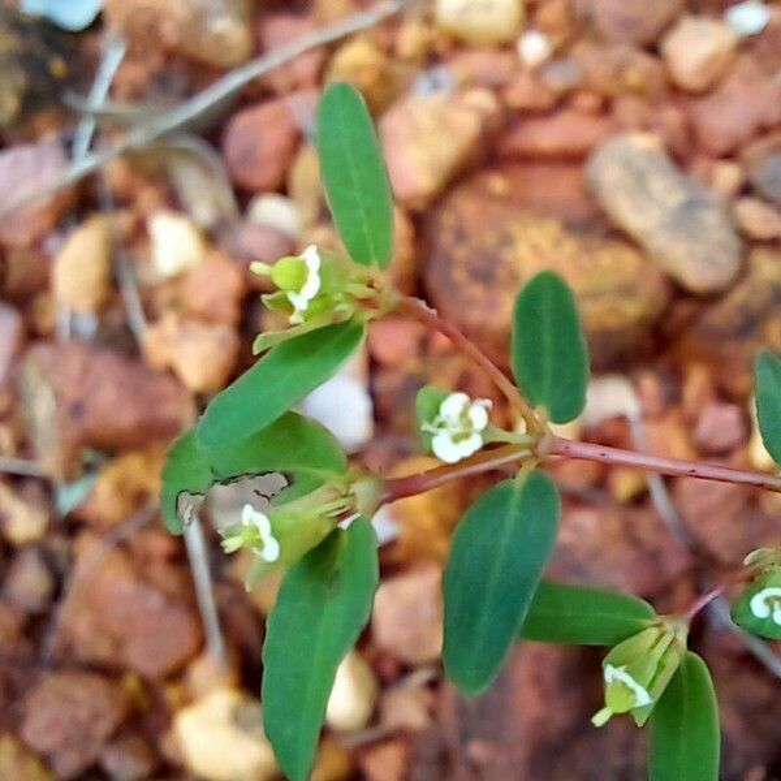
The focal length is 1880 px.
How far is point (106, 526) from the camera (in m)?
0.138
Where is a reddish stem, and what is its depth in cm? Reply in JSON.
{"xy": [452, 473], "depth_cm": 9.5}
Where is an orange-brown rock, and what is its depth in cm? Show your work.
Pixel: (523, 250)
Edge pixels: (427, 232), (659, 313)
Apparent size = √((659 − 427)² + (313 − 232)²) = 246 px
True size ≈ 1.8 cm
Distance from the camera = focal length × true size / apparent size = 1880 × 1.8 / 246 = 13.8 cm
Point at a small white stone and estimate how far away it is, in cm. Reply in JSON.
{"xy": [344, 405], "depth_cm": 13.8}
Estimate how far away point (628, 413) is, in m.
0.136
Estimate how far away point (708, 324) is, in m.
0.134
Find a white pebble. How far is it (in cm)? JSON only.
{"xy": [175, 244], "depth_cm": 14.5}
